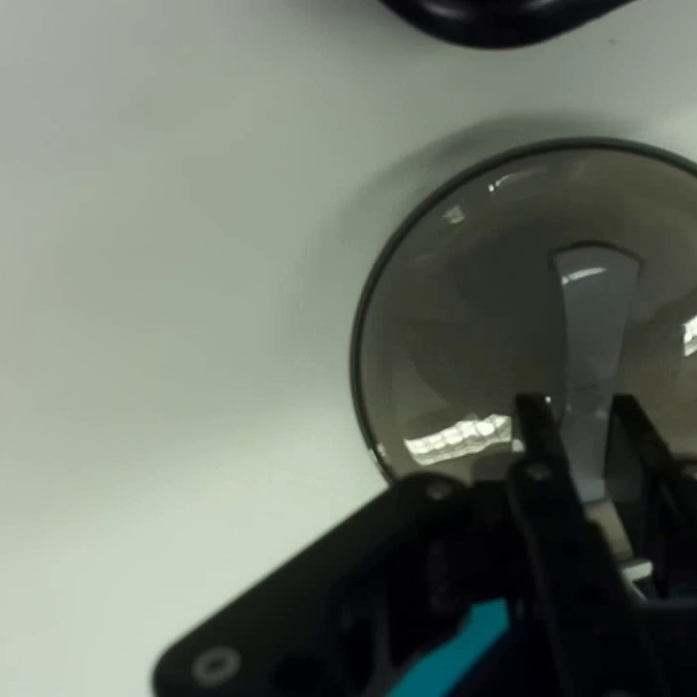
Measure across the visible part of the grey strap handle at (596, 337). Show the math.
Real size: about 6.3 cm
Edge pixels: (596, 245), (596, 502)
Apparent size = 502 - 245 = 257 px
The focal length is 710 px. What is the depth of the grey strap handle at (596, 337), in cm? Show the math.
Distance from the camera = focal length * real size / apparent size = 710 * 6.3 / 257 = 17.4 cm
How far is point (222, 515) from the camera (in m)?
0.216
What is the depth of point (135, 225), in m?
0.190
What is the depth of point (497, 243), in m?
0.175
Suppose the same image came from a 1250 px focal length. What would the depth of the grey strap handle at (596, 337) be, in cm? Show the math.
Distance from the camera = focal length * real size / apparent size = 1250 * 6.3 / 257 = 30.6 cm
